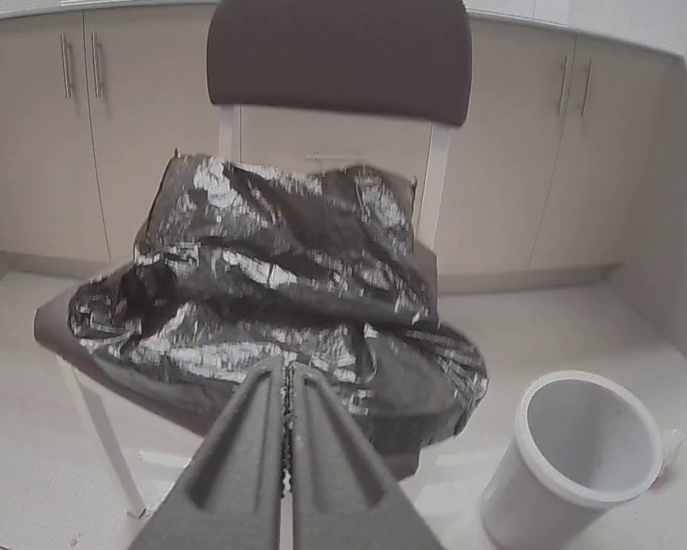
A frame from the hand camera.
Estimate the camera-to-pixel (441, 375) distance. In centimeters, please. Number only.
30.8
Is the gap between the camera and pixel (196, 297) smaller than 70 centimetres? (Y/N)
Y
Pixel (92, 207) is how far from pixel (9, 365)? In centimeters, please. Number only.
45.5
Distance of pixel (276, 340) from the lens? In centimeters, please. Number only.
31.2
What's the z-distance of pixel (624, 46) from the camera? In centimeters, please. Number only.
79.5
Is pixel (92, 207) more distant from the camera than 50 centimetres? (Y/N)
Y
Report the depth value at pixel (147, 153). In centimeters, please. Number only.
78.4
